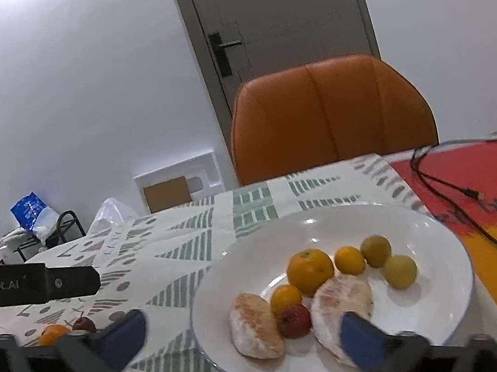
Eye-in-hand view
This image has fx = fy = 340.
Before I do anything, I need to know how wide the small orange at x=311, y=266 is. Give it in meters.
Best guess: 0.036 m.
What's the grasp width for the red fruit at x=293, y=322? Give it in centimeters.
Looks like 2.3 cm.
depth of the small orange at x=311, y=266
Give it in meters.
Somewhere near 0.254 m.
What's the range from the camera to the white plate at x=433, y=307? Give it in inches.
Around 7.8 in.
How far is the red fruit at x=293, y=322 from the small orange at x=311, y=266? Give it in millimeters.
My estimate is 49 mm.
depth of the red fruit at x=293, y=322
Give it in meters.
Looks like 0.225 m.
